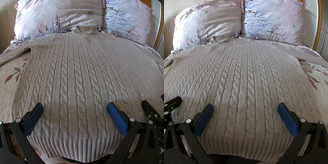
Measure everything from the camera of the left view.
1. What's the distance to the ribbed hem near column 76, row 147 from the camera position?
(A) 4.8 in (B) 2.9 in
(B) 2.9 in
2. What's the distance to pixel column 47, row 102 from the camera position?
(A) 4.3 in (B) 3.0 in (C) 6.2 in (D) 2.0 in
(A) 4.3 in
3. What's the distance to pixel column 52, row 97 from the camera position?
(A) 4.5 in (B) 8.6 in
(A) 4.5 in
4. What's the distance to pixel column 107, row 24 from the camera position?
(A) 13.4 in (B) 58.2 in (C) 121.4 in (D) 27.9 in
(A) 13.4 in
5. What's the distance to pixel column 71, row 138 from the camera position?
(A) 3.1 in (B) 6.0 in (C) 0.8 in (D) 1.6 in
(A) 3.1 in
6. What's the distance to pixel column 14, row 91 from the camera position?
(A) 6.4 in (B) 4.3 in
(B) 4.3 in
